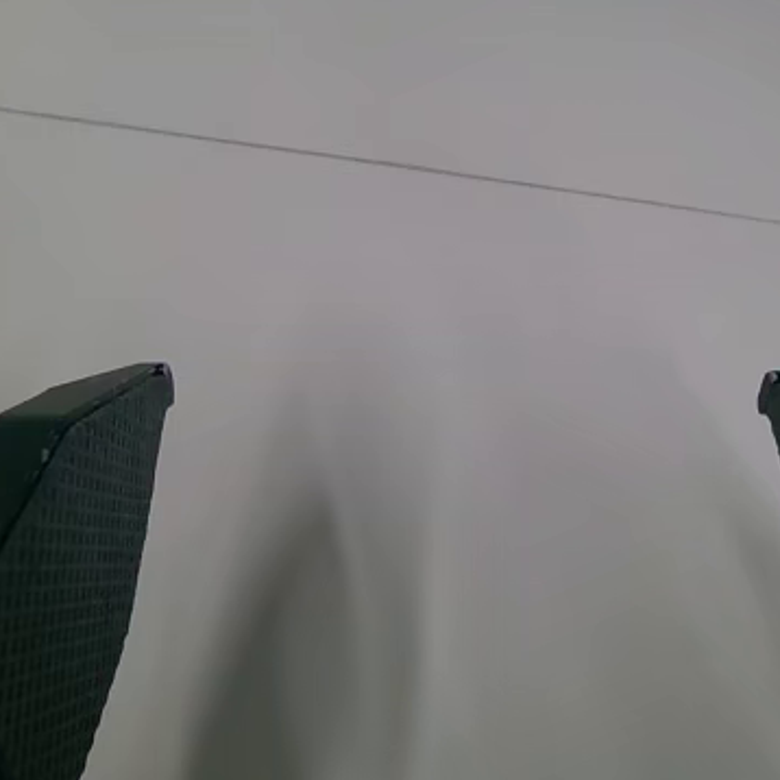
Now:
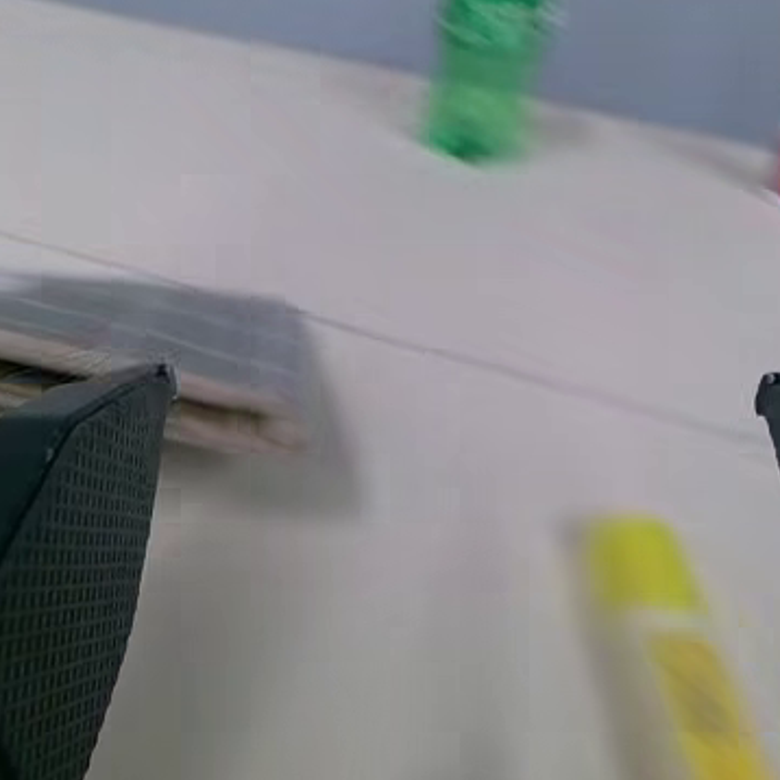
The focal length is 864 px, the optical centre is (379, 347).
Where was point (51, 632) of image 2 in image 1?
on the gripper
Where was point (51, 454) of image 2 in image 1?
on the gripper
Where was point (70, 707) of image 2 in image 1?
on the gripper
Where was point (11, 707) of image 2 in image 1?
on the gripper
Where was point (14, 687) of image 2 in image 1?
on the gripper
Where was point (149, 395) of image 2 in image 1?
on the gripper
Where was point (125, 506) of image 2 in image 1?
on the gripper
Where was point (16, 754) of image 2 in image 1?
on the gripper
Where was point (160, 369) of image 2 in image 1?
on the gripper
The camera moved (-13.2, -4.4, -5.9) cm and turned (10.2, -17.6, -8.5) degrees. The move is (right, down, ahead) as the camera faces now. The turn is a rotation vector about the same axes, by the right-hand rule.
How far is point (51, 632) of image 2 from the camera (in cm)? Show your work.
Match in image 1: it moves with the camera, so can't triangulate
Estimated depth ≈ 6.7 cm
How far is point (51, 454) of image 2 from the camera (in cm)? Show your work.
Match in image 1: it moves with the camera, so can't triangulate
Estimated depth ≈ 7.0 cm
